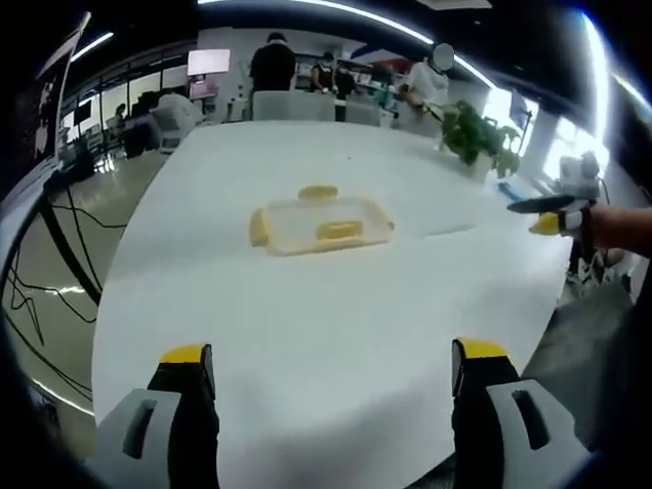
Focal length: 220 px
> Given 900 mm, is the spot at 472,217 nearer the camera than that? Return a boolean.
true
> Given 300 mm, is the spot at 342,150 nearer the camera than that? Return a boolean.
false
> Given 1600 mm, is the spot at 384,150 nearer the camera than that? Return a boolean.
true
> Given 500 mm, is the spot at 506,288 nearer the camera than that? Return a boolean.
true
